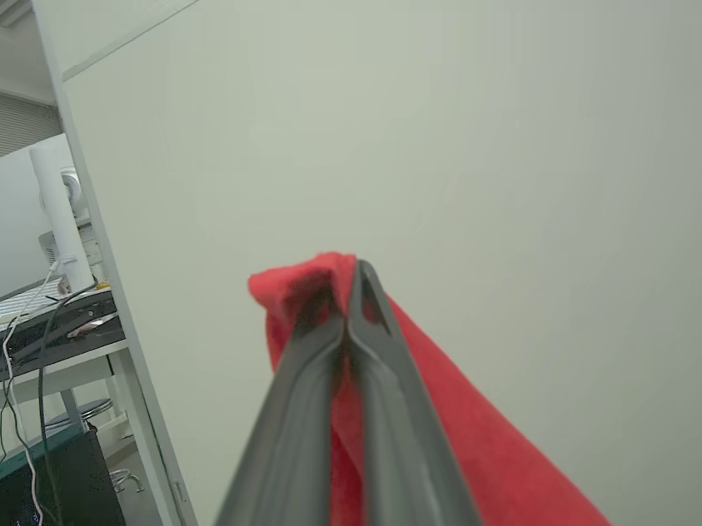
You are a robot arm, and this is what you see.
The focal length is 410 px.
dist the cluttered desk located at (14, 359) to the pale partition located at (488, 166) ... 1.063 m
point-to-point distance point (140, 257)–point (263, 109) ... 0.325 m
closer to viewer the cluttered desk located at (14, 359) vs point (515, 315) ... Point (515, 315)
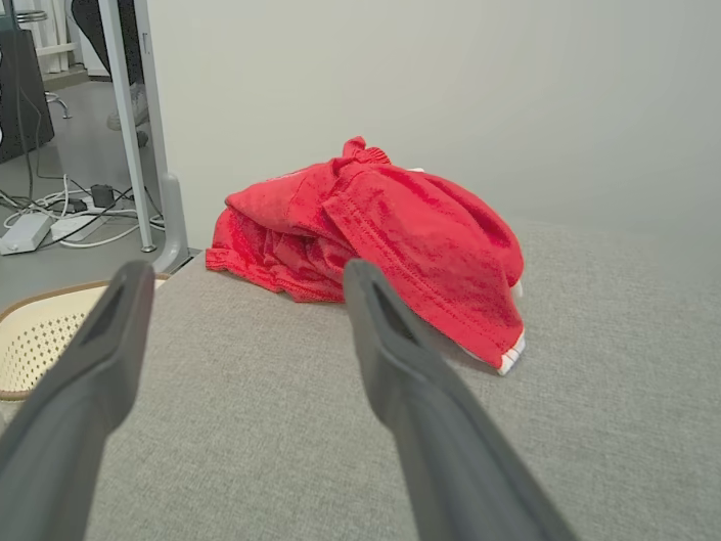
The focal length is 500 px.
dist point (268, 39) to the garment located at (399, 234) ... 0.585 m
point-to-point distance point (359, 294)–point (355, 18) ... 0.727 m
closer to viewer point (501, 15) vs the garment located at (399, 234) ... The garment located at (399, 234)
